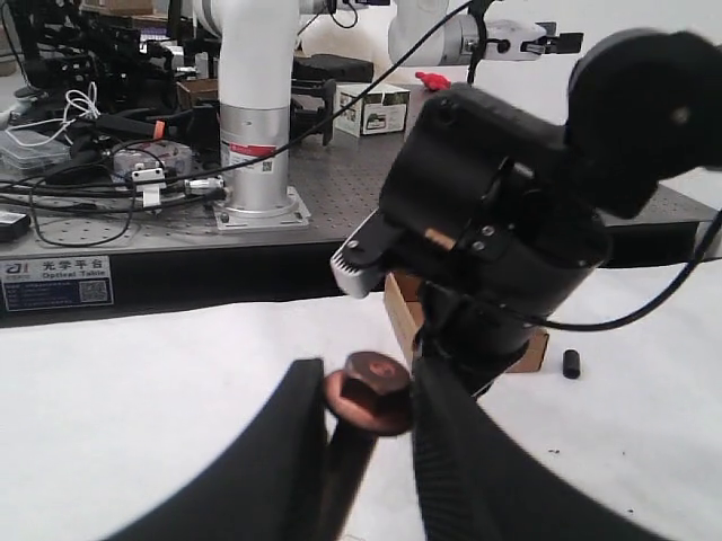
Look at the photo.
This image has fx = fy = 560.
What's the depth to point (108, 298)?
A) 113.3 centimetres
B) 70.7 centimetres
B
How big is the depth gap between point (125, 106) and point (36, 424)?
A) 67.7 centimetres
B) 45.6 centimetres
A
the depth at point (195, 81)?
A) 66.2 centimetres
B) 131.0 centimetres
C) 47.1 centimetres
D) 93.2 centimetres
B
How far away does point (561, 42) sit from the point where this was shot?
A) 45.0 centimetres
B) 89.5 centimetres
B
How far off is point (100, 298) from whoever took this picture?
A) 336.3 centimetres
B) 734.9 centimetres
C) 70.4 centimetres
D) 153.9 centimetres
C
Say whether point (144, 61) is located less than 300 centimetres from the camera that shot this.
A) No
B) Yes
B
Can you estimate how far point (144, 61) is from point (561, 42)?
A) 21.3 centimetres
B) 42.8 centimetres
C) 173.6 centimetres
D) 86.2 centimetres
D
